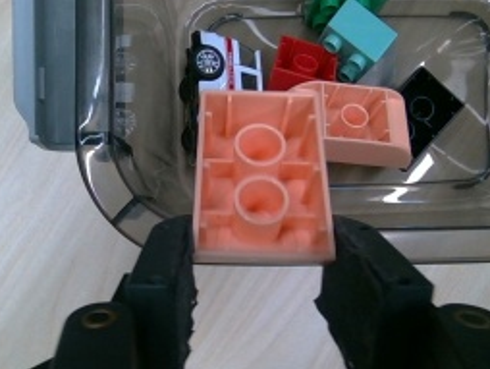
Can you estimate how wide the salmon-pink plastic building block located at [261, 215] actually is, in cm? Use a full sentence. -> A gripper closing on the salmon-pink plastic building block located at [261, 215] needs an opening of about 3.2 cm.
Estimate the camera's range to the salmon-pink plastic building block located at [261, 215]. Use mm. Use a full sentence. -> The z-distance from the camera to the salmon-pink plastic building block located at [261, 215] is 105 mm.
